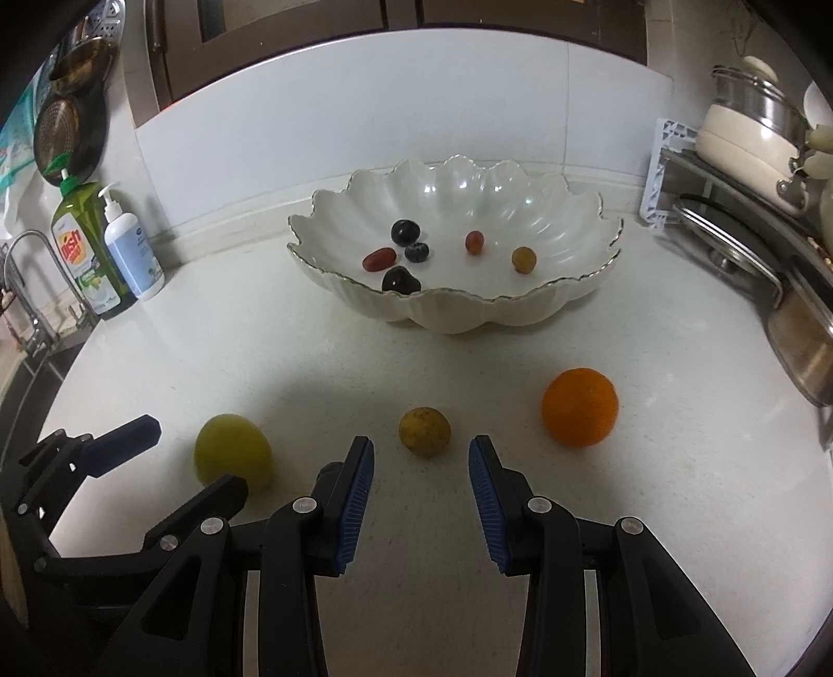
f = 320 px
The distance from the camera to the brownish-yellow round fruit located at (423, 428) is 6 in.
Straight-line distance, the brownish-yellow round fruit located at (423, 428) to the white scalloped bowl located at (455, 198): 11 in.
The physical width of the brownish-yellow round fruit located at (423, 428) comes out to 1 in.
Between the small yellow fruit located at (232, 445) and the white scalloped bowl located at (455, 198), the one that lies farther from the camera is the white scalloped bowl.
